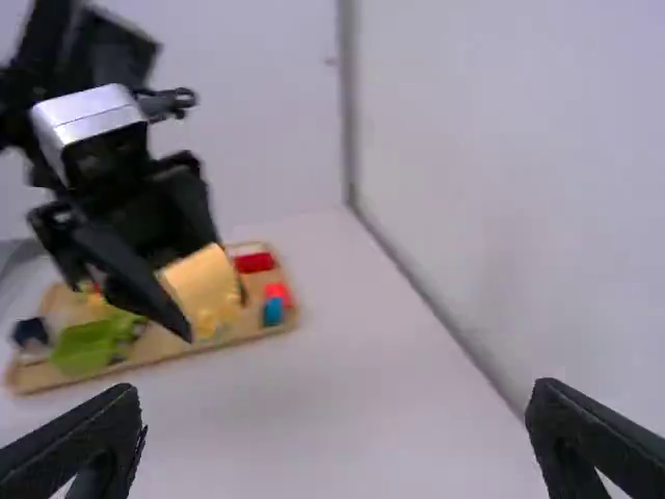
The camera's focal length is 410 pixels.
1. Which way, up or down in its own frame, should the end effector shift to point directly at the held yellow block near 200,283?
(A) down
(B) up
A
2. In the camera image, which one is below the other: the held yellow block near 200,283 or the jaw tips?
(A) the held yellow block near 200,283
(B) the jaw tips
B
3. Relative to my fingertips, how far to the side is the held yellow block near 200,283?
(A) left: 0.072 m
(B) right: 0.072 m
A
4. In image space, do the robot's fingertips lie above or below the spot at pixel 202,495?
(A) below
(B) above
B
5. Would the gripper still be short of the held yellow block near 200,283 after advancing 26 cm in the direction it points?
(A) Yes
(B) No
B
